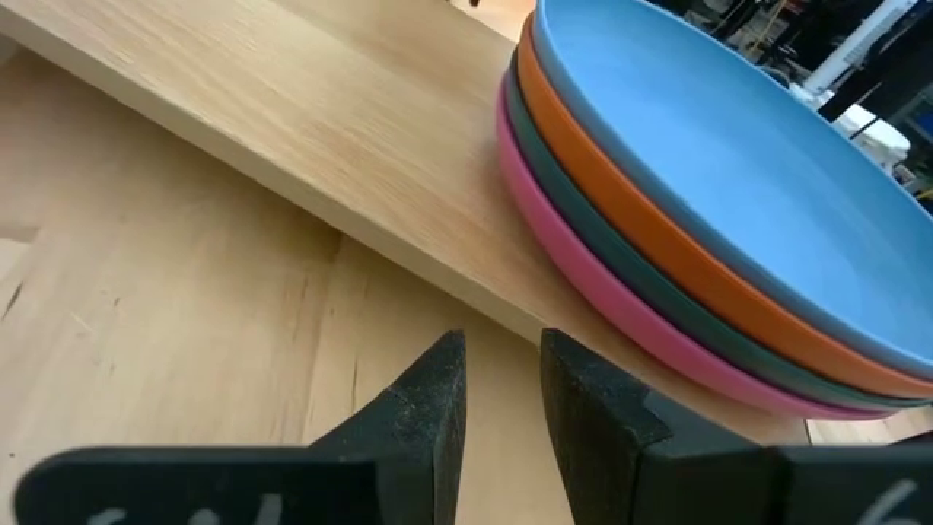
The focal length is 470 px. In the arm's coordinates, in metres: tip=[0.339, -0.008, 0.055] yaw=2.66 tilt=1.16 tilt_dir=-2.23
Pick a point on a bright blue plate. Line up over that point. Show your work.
Bright blue plate: at (766, 184)
Going straight down, the gripper lands at: (416, 453)
Error right in the picture ~ 0.149 m
Error up in the picture ~ 0.131 m
Picture right, in the arm's axes = (cos(yaw), sin(yaw)) = (cos(2.66), sin(2.66)) = (-0.886, 0.463)
Picture up, in the arm's axes = (-sin(yaw), cos(yaw)) = (-0.463, -0.886)
Move = error right * picture right + error up * picture up = 0.149 * (-0.886, 0.463) + 0.131 * (-0.463, -0.886) = (-0.193, -0.047) m
New position = tip + move = (0.339, -0.008) + (-0.193, -0.047) = (0.146, -0.055) m
Distance to move = sqrt((-0.193)**2 + (-0.047)**2) = 0.199 m
Lined up to begin with (within 0.02 m)? 0.199 >= 0.02, so no
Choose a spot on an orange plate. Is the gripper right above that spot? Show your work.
Orange plate: at (668, 247)
Going straight down, the gripper lands at: (416, 453)
Error right in the picture ~ 0.035 m
Error up in the picture ~ 0.024 m
Picture right, in the arm's axes = (cos(yaw), sin(yaw)) = (cos(2.66), sin(2.66)) = (-0.886, 0.463)
Picture up, in the arm's axes = (-sin(yaw), cos(yaw)) = (-0.463, -0.886)
Move = error right * picture right + error up * picture up = 0.035 * (-0.886, 0.463) + 0.024 * (-0.463, -0.886) = (-0.042, -0.005) m
New position = tip + move = (0.339, -0.008) + (-0.042, -0.005) = (0.297, -0.013) m
Distance to move = sqrt((-0.042)**2 + (-0.005)**2) = 0.042 m
Lined up (within 0.02 m)? 0.042 >= 0.02, so no
